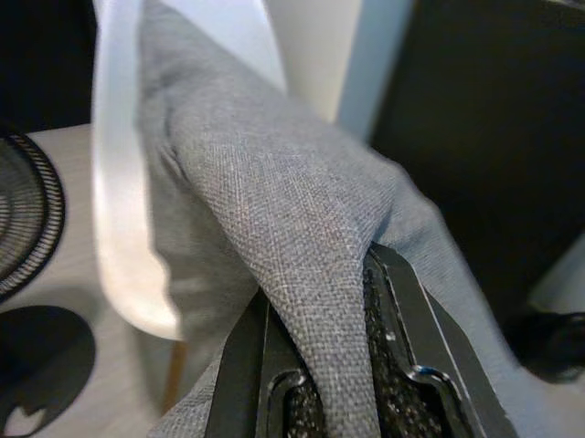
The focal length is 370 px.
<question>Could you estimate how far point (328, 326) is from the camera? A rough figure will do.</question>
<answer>approximately 6 centimeters</answer>
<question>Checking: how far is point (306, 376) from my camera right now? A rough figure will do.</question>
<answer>approximately 6 centimeters</answer>
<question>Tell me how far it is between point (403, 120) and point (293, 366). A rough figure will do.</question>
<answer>approximately 87 centimeters</answer>
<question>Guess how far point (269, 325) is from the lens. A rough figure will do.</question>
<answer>approximately 7 centimeters</answer>
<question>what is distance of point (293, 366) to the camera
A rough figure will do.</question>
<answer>approximately 6 centimeters</answer>
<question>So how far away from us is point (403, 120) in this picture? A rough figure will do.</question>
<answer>approximately 86 centimeters</answer>
